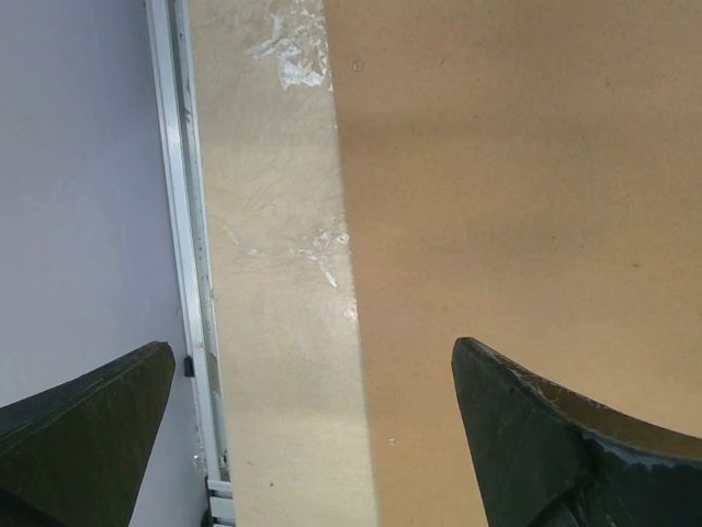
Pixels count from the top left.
Q: How distant is the point at x=423, y=250 from the point at x=498, y=324?
A) 34.3 cm
B) 11.1 cm
C) 6.3 cm
D) 19.5 cm
A: C
Q: How distant is the point at x=250, y=399 from the point at x=113, y=113?
A) 10.1 cm
B) 20.0 cm
C) 78.2 cm
D) 39.6 cm
A: B
Q: How distant is the point at x=667, y=165 from the point at x=393, y=245?
A) 22.2 cm
B) 14.4 cm
A: B
Q: So how far away from us is the point at x=270, y=166 in this picture?
A) 55.3 cm
B) 26.8 cm
A: B
Q: From this vantage point, how far off is the point at x=250, y=399?
A) 5.0 cm
B) 17.3 cm
C) 9.3 cm
D) 32.2 cm
A: D
Q: Camera-to-point at x=423, y=250 range?
A) 27.1 cm
B) 17.3 cm
A: A
Q: Is the point at x=393, y=245 at less than 10 cm from the camera?
A) Yes
B) No
A: B
Q: Camera-to-point at x=667, y=165 range?
A) 10.1 cm
B) 23.9 cm
C) 15.6 cm
D) 36.6 cm
A: B
